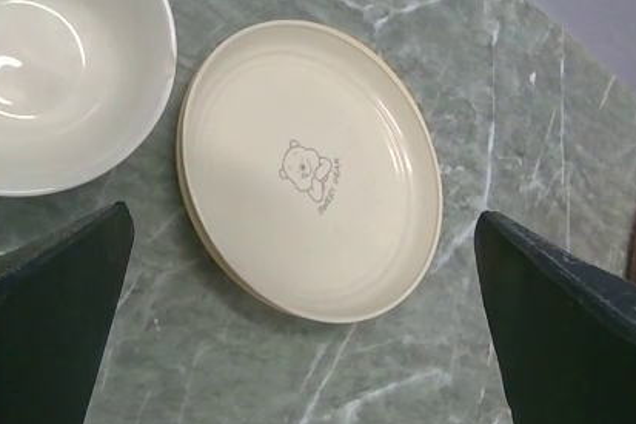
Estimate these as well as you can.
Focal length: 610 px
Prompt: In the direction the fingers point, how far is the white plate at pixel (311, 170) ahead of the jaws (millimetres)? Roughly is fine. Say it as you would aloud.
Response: one hundred sixty-four millimetres

